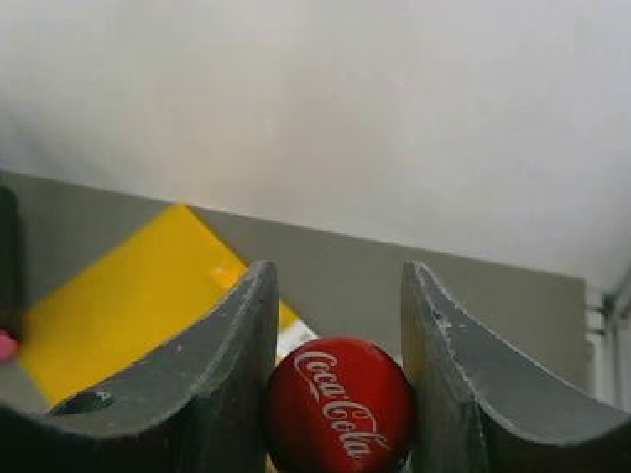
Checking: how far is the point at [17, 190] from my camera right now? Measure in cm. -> 84.5 cm
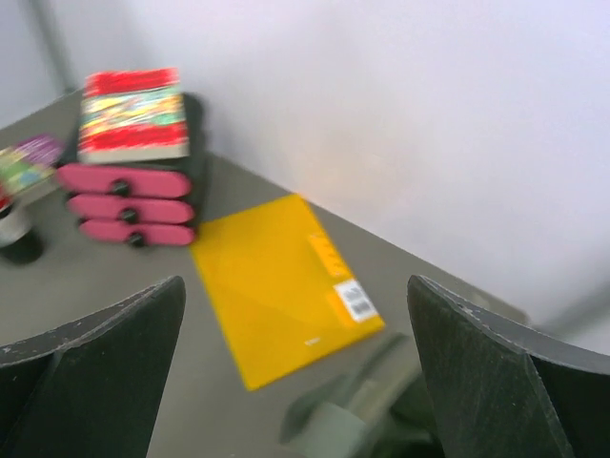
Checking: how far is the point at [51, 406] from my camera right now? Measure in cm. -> 6.9 cm
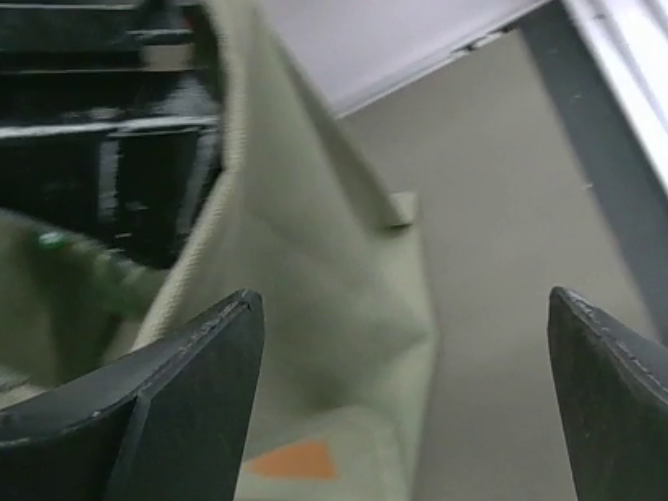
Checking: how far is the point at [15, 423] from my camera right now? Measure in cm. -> 7.9 cm
